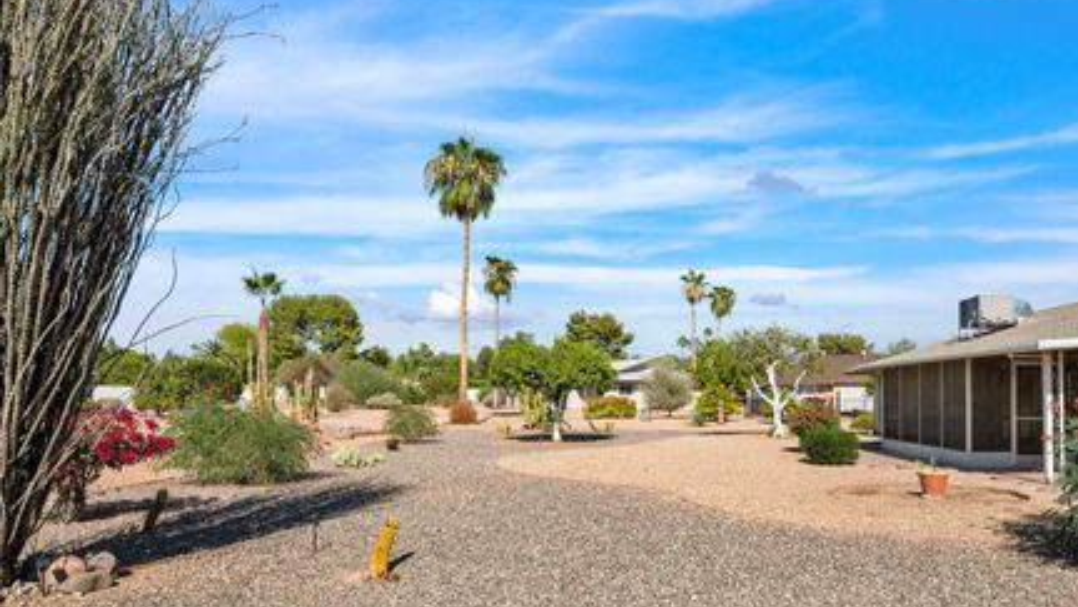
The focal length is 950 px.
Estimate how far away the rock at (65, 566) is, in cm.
843.0
